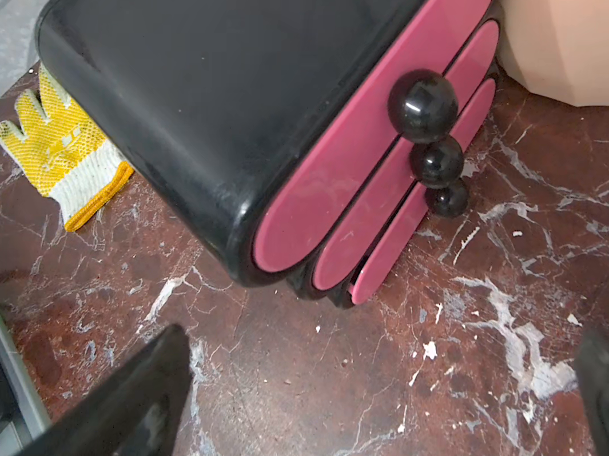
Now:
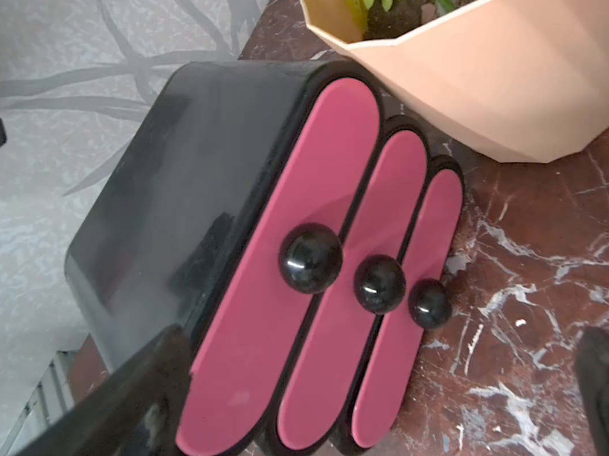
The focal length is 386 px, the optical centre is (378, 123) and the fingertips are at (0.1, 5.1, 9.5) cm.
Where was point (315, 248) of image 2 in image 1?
[437, 96]
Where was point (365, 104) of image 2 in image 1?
out of view
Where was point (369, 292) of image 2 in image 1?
[430, 163]
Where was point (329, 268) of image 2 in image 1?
[444, 121]
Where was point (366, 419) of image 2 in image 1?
[366, 280]
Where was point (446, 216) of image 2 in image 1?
[474, 123]
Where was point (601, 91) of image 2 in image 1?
out of view
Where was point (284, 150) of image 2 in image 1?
out of view
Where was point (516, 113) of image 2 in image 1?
out of view
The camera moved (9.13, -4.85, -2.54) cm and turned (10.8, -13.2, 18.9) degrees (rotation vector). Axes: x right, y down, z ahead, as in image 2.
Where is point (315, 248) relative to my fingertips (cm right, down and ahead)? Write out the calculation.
Same point in image 1: (437, 96)
Lens distortion: small
With the camera's turn undone = (437, 96) rotated by (-10.8, 13.2, -18.9) degrees = (531, 134)
Disparity in x = 531 - 315 = 216 px
Pixels from centre = 531 - 378 = 153 px
Depth = (focal length * move right - pixels from centre * move ahead) / disparity = (386 * 9.13 - 153 * (-2.54)) / 216 = (3524.18 - (-388.62)) / 216 = 3912.8 / 216 = 18.1 cm
Right of the camera ≈ -3.0 cm
Down from the camera ≈ 5.5 cm
Offset = (right, down, depth) - fingertips = (-3.0, 5.5, 18.1) - (0.1, 5.1, 9.5) = (-3.1, 0.4, 8.6) cm
Is that point where the fingertips would close? no
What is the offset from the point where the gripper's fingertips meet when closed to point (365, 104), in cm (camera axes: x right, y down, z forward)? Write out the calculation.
Same point in image 1: out of view, so can't triangulate
Depth ≈ 22.2 cm
Right of the camera = (x - centre x) * depth / focal length = (365 - 378) * 22.2 / 386 = -0.7 cm
Down from the camera = (y - centre y) * depth / focal length = (104 - 123) * 22.2 / 386 = -1.1 cm
Offset = (right, down, depth) - fingertips = (-0.7, -1.1, 22.2) - (0.1, 5.1, 9.5) = (-0.8, -6.2, 12.7) cm
Is that point where the fingertips would close? no
